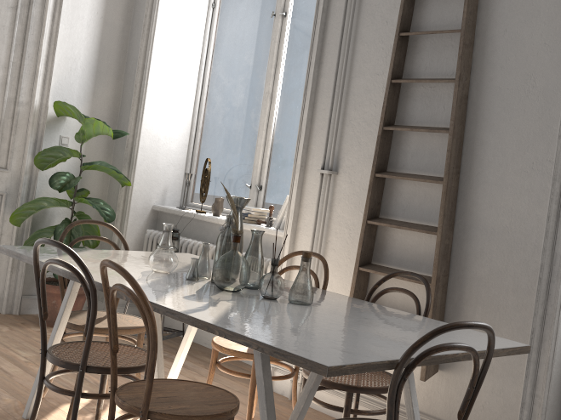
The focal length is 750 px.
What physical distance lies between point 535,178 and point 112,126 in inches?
150

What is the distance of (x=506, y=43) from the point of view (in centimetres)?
361

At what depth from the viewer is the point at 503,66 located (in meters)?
3.61

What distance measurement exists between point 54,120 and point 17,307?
144cm

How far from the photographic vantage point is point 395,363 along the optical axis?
2.24 metres

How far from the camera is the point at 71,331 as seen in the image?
5.53 m

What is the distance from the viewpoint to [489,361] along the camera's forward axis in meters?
2.41

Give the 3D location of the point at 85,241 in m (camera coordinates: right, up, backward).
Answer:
(-1.48, -0.23, -5.87)

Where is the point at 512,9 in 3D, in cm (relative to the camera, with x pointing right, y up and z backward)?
(113, 98, -360)

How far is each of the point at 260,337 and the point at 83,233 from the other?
154 inches

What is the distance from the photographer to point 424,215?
12.8 feet

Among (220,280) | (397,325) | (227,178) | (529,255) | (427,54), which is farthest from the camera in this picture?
(227,178)

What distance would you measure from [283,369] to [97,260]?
1.48 m

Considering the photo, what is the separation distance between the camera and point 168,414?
2524 mm

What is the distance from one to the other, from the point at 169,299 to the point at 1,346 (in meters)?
2.56

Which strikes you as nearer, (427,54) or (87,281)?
(87,281)

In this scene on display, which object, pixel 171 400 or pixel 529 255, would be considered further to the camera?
pixel 529 255

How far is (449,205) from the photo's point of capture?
12.2 feet

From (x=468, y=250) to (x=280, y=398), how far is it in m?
1.52

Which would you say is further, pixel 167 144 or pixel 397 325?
pixel 167 144

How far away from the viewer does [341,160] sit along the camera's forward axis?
437 centimetres

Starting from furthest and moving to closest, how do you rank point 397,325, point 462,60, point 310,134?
1. point 310,134
2. point 462,60
3. point 397,325

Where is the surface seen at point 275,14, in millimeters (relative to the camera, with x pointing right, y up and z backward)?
(-38, 1476, -5654)
